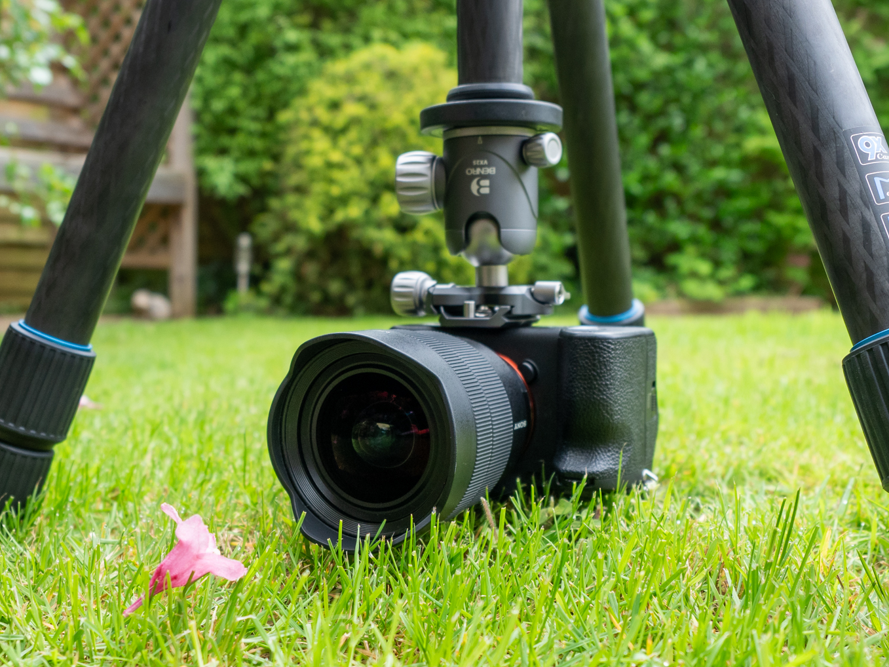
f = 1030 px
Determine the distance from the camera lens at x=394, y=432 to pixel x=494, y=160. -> I'd say 5.8 in.
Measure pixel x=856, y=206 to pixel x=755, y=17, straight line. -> Around 3.0 in, point to point.
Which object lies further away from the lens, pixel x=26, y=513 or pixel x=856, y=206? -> The more distant is pixel x=26, y=513.
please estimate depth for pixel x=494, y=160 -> About 19.6 in.
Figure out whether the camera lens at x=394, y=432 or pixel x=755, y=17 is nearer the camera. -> The closer one is pixel x=755, y=17.
